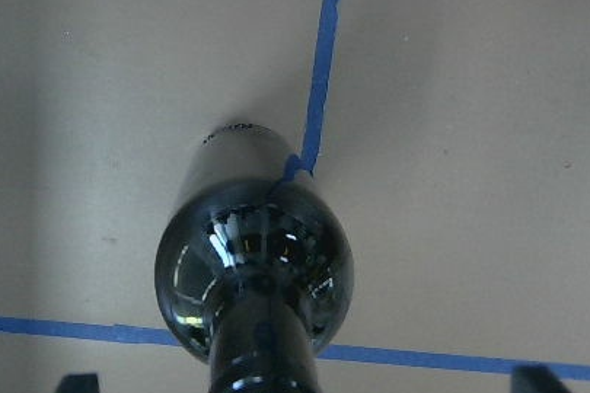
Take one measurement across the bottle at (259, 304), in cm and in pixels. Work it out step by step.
Actual size ≈ 6.5 cm
Edges: (159, 304), (347, 304)
Size in pixels = 347 - 159 = 188 px
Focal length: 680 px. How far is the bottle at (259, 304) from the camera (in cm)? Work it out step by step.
Depth = focal length · actual size / size in pixels = 680 · 6.5 / 188 = 23.5 cm
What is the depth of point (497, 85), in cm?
38.8
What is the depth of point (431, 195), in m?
0.398
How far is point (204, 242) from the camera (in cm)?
22.6
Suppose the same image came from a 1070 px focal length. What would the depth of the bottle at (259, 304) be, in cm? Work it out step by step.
Depth = focal length · actual size / size in pixels = 1070 · 6.5 / 188 = 37.0 cm
